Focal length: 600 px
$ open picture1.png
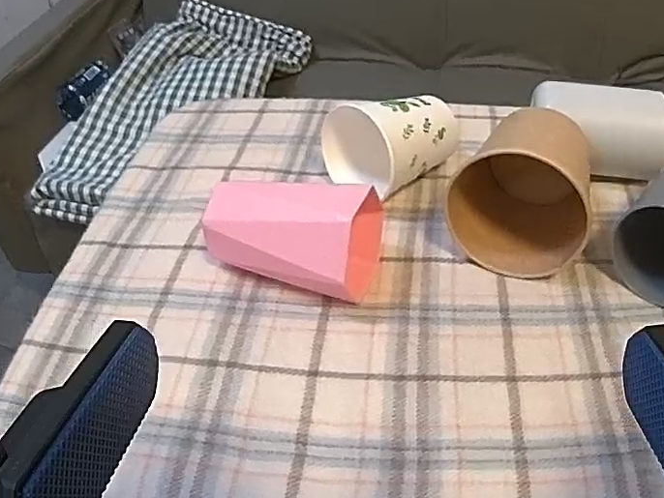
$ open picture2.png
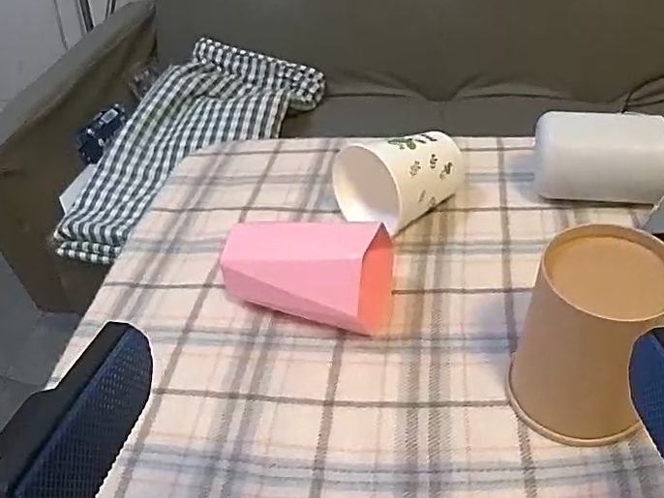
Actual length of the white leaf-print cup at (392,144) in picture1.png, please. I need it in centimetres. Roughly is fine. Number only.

10

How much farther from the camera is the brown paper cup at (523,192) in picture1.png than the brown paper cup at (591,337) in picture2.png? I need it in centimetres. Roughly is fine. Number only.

16

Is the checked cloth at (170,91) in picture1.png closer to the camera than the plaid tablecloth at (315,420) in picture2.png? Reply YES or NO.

NO.

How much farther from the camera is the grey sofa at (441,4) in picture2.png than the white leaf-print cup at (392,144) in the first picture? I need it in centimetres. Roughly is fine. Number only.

67

